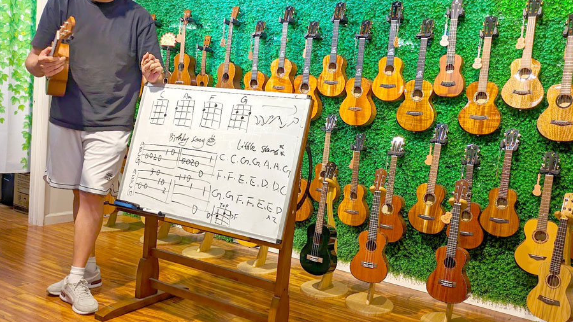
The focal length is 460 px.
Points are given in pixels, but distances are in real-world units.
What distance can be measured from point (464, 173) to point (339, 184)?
824 mm

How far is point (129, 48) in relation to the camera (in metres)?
2.21

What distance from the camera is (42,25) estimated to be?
7.02 ft

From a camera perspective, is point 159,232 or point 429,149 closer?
point 429,149

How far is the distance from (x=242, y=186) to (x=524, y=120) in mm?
1721

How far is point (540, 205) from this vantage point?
2.45m

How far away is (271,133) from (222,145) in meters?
0.24

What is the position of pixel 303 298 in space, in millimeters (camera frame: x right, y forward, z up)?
(99, 2615, -787)

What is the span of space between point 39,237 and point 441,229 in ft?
8.92

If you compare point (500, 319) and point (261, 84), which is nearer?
point (500, 319)

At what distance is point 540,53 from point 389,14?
3.04ft

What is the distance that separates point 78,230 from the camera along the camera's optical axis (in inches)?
86.2

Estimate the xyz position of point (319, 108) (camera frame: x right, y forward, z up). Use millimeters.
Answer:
(224, 3142, 362)

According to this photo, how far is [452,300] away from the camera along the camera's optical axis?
2.37 metres

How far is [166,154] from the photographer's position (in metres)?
2.09

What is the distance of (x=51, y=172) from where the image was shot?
2.21 m

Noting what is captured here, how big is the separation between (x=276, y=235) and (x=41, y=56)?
128cm

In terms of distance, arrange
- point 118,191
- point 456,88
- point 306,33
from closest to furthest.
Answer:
point 118,191 < point 456,88 < point 306,33

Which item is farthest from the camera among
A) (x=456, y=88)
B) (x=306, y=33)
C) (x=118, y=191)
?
(x=306, y=33)

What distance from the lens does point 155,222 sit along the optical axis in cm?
232

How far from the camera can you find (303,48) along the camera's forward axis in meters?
3.33

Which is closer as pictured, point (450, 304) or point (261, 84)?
point (450, 304)

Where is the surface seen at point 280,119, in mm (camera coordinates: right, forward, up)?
(-26, 1885, 170)
